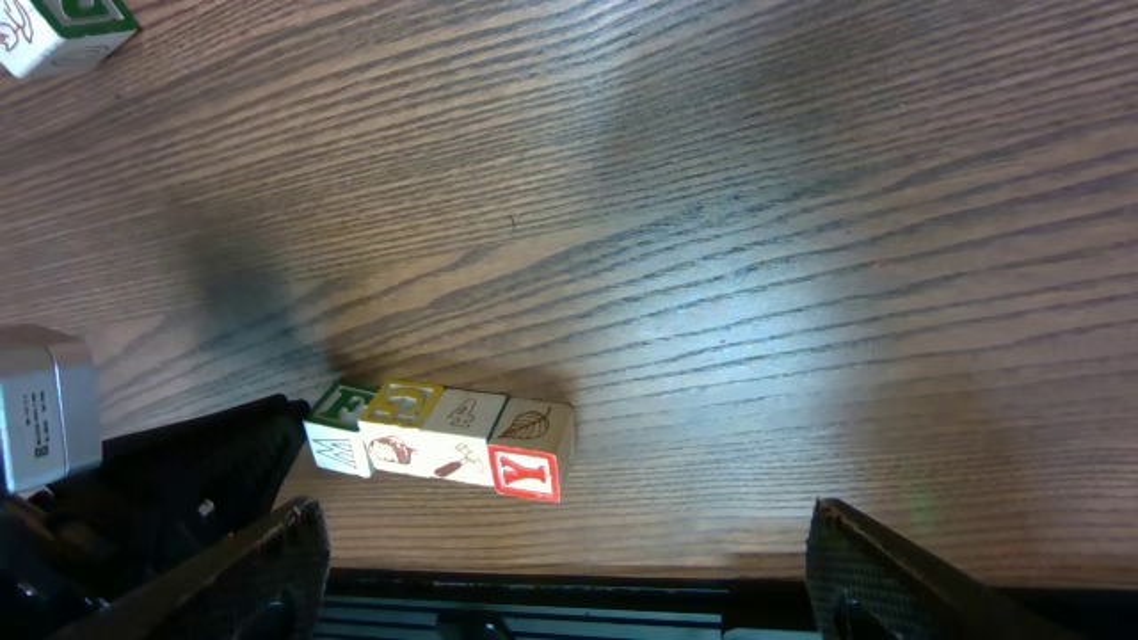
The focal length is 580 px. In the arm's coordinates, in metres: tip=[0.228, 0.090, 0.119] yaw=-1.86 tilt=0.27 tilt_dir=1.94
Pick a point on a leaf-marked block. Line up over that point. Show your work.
Leaf-marked block: pixel (536, 432)
Spot straight below the gripper: (647, 216)
Offset right in the image: about -0.037 m
Offset up in the image: about -0.093 m
Image right, in the arm's axes = (cos(yaw), sin(yaw)) = (cos(-1.86), sin(-1.86)) = (-0.285, -0.958)
Image up, in the arm's axes = (-sin(yaw), cos(yaw)) = (0.958, -0.285)
Move = offset right * image right + offset up * image up = -0.037 * (-0.285, -0.958) + (-0.093) * (0.958, -0.285) = (-0.079, 0.062) m
Target = tip + move = (0.228, 0.090) + (-0.079, 0.062) = (0.149, 0.152) m
Distance to move = sqrt((-0.079)^2 + 0.062^2) = 0.100 m
Lined up already (within 0.02 m)? 0.100 >= 0.02, so no
